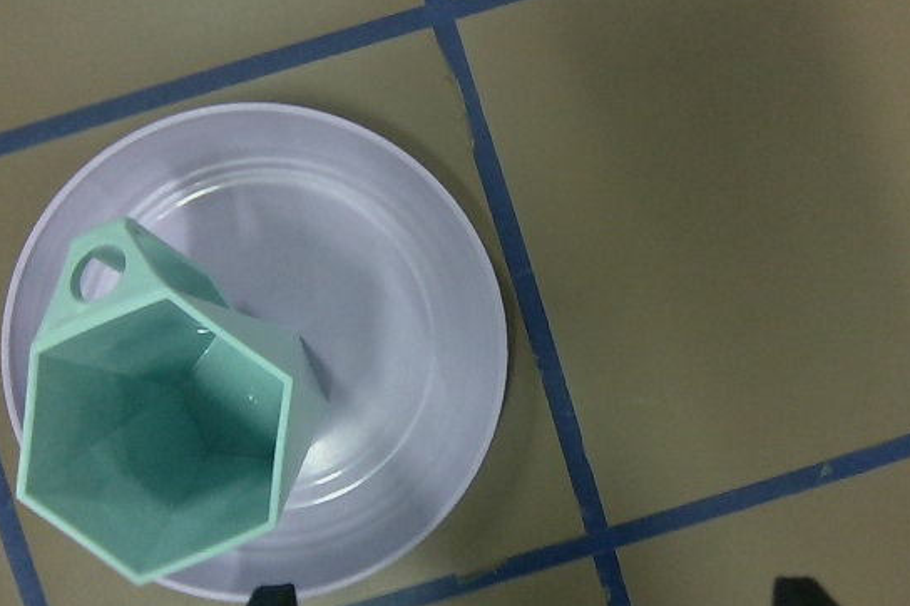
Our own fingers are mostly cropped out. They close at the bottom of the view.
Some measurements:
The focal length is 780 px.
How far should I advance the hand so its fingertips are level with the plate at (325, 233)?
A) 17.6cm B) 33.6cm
A) 17.6cm

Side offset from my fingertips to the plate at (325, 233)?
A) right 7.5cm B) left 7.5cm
B) left 7.5cm

